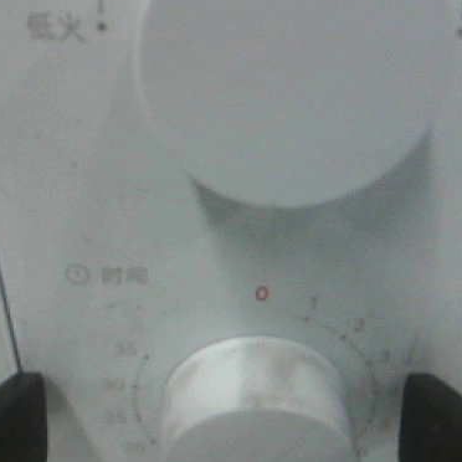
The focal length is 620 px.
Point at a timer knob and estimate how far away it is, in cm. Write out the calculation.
Pixel: (251, 429)
Edge pixels: (161, 442), (349, 421)
Apparent size = sqrt((349 - 161)^2 + (442 - 421)^2) = 189 px
Physical size ≈ 3.4 cm
Distance = focal length * physical size / apparent size = 620 * 3.4 / 189 = 11.2 cm
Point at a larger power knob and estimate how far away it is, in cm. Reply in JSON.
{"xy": [294, 85], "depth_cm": 7.2}
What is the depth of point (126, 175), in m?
0.098
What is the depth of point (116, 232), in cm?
10.4
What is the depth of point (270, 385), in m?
0.107
